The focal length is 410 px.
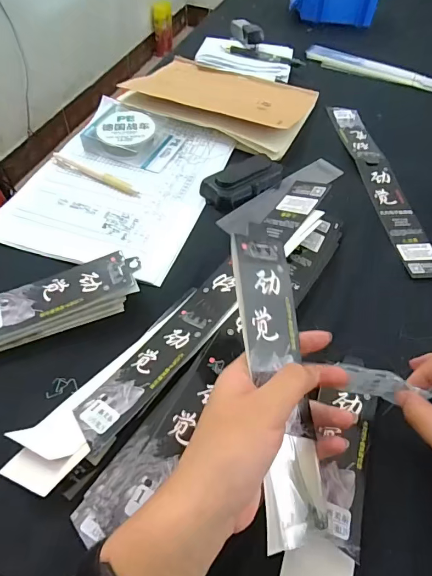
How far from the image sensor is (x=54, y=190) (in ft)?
1.620

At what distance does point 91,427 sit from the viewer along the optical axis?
0.306 meters

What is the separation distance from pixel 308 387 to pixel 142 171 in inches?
14.80

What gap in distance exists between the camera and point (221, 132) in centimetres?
57.3

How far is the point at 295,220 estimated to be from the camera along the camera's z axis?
434 mm

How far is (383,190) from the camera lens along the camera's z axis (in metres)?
0.521

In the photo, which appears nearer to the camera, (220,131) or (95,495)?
(95,495)

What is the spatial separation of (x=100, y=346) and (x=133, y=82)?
43.5 centimetres

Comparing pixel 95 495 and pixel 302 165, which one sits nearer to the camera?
pixel 95 495

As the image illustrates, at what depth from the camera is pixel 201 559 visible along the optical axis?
226mm

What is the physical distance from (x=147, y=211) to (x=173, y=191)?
4.6 centimetres

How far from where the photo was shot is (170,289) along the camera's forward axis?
411 millimetres

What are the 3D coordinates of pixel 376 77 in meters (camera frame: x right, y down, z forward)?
(0.280, -0.368, 0.718)

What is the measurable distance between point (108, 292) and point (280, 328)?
0.166m

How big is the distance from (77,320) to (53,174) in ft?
0.738

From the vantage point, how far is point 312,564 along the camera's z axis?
0.903 feet

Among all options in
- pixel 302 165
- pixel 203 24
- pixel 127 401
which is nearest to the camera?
pixel 127 401

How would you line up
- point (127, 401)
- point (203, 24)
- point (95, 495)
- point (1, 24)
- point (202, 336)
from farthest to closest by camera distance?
point (1, 24)
point (203, 24)
point (202, 336)
point (127, 401)
point (95, 495)

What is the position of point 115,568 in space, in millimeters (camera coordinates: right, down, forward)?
(-52, 144, 212)

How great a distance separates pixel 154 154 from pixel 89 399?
0.346 m

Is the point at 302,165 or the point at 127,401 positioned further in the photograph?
the point at 302,165

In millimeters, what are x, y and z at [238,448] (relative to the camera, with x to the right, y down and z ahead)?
(12, 88, 225)

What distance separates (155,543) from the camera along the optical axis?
211 millimetres
